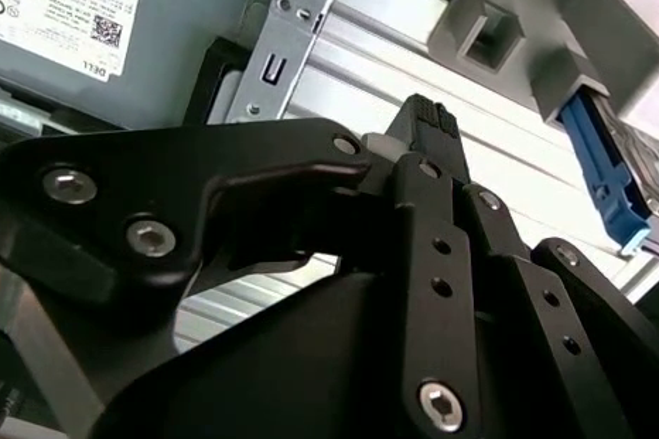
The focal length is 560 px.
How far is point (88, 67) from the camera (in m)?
0.208
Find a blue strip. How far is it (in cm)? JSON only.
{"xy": [607, 179], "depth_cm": 26.6}
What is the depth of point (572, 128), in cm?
31.8
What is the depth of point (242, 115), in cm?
20.0
